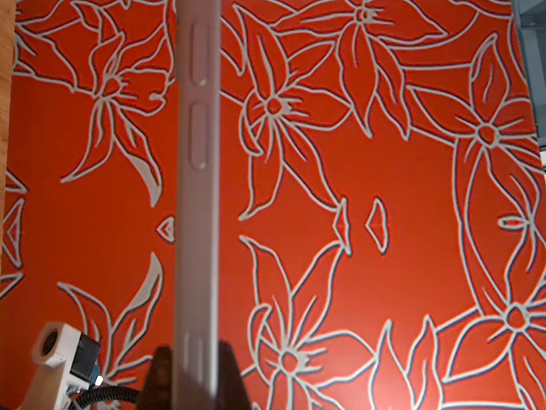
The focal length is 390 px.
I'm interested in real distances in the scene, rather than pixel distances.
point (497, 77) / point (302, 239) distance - 46.2 centimeters
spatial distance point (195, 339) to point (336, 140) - 68.8 centimeters
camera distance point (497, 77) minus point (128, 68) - 15.2 centimeters
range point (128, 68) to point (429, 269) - 62.2 centimeters
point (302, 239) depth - 72.0 centimeters
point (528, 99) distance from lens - 82.1 centimeters
